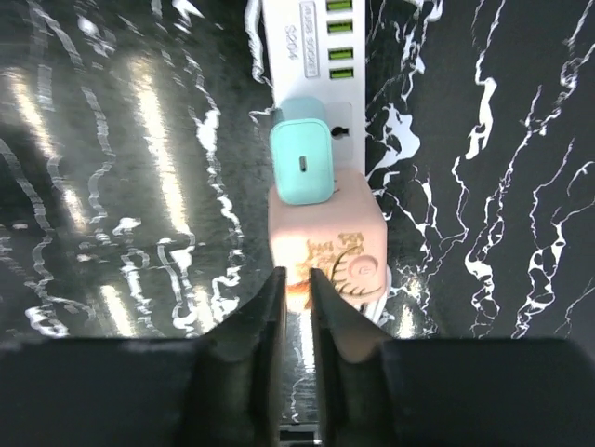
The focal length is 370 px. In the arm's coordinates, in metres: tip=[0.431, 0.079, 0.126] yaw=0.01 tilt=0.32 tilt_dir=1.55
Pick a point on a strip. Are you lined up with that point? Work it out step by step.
Strip: pixel (316, 28)
Going straight down, the gripper lands at: (296, 240)
Gap right in the picture ≈ 0.012 m
Gap up in the picture ≈ 0.086 m
Picture right, in the arm's axes = (cos(yaw), sin(yaw)) = (cos(0.01), sin(0.01)) = (1.000, 0.010)
Picture up, in the arm's axes = (-sin(yaw), cos(yaw)) = (-0.010, 1.000)
Move = gap right * picture right + gap up * picture up = 0.012 * (1.000, 0.010) + 0.086 * (-0.010, 1.000) = (0.011, 0.086) m
Target = tip + move = (0.431, 0.079) + (0.011, 0.086) = (0.442, 0.165) m
Length of the move = sqrt(0.011^2 + 0.086^2) = 0.087 m
Lined up (within 0.02 m)? 0.087 >= 0.02, so no
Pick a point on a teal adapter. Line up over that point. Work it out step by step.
Teal adapter: pixel (302, 163)
Going straight down, the gripper lands at: (296, 240)
Gap right in the picture ≈ 0.003 m
Gap up in the picture ≈ 0.031 m
Picture right, in the arm's axes = (cos(yaw), sin(yaw)) = (cos(0.01), sin(0.01)) = (1.000, 0.010)
Picture up, in the arm's axes = (-sin(yaw), cos(yaw)) = (-0.010, 1.000)
Move = gap right * picture right + gap up * picture up = 0.003 * (1.000, 0.010) + 0.031 * (-0.010, 1.000) = (0.003, 0.031) m
Target = tip + move = (0.431, 0.079) + (0.003, 0.031) = (0.434, 0.110) m
Length of the move = sqrt(0.003^2 + 0.031^2) = 0.031 m
Lined up to begin with (within 0.02 m)? 0.031 >= 0.02, so no
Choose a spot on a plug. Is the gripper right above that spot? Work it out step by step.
Plug: pixel (325, 234)
Going straight down, the gripper lands at: (296, 240)
Gap right in the picture ≈ 0.014 m
Gap up in the picture ≈ 0.003 m
Picture right, in the arm's axes = (cos(yaw), sin(yaw)) = (cos(0.01), sin(0.01)) = (1.000, 0.010)
Picture up, in the arm's axes = (-sin(yaw), cos(yaw)) = (-0.010, 1.000)
Move = gap right * picture right + gap up * picture up = 0.014 * (1.000, 0.010) + 0.003 * (-0.010, 1.000) = (0.014, 0.003) m
Target = tip + move = (0.431, 0.079) + (0.014, 0.003) = (0.445, 0.082) m
Length of the move = sqrt(0.014^2 + 0.003^2) = 0.014 m
Lined up (within 0.02 m)? 0.014 < 0.02, so yes
